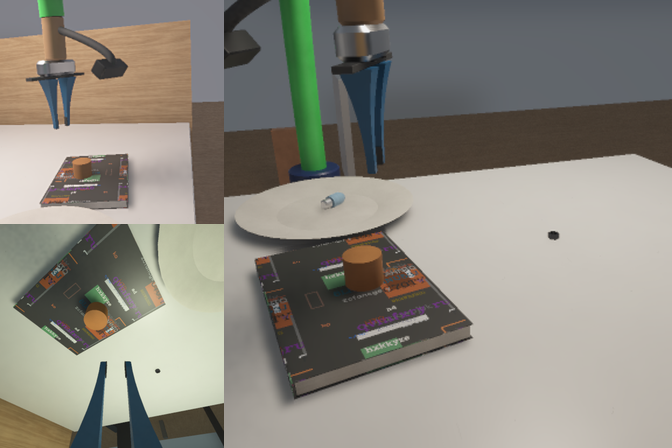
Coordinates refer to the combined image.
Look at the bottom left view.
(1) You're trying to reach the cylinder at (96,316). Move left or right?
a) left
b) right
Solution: a)
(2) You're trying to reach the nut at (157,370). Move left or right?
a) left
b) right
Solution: b)
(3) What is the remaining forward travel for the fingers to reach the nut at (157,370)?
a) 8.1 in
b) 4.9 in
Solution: b)
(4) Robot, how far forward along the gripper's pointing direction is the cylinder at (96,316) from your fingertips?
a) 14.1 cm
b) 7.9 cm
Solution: b)
